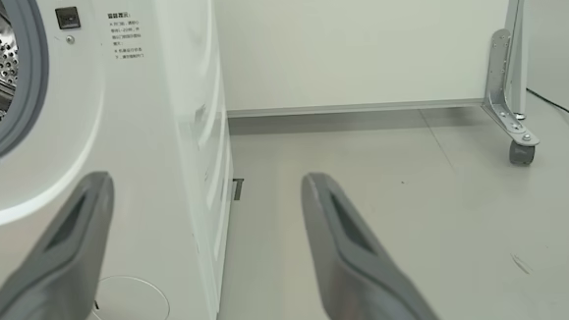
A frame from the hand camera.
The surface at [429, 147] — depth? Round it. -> 110 centimetres
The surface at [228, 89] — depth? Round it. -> 109 centimetres
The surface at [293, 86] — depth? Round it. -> 109 centimetres
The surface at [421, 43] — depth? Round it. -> 107 centimetres
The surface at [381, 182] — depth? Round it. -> 99 centimetres
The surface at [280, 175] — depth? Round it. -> 103 centimetres
